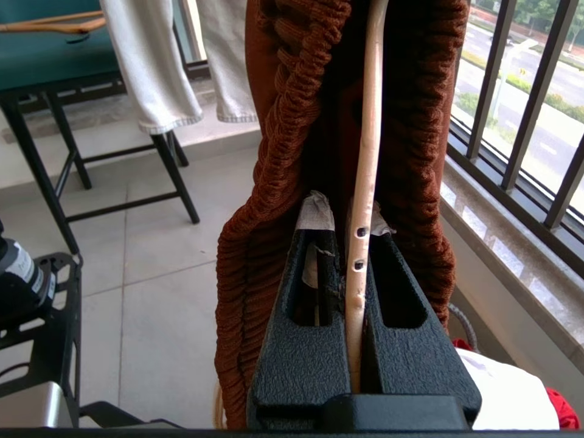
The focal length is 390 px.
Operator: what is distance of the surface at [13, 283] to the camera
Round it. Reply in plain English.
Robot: The distance between the lens and the surface at [13, 283] is 49cm.
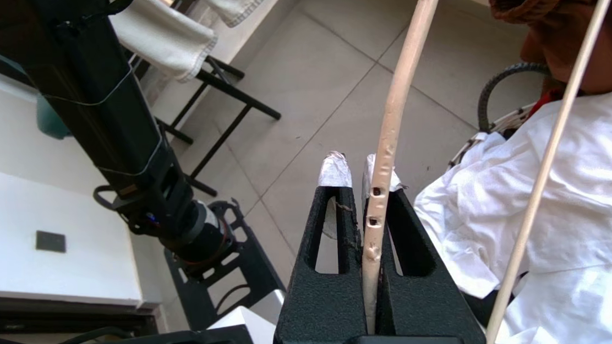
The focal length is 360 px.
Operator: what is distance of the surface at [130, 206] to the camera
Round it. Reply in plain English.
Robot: The distance between the lens and the surface at [130, 206] is 50cm.
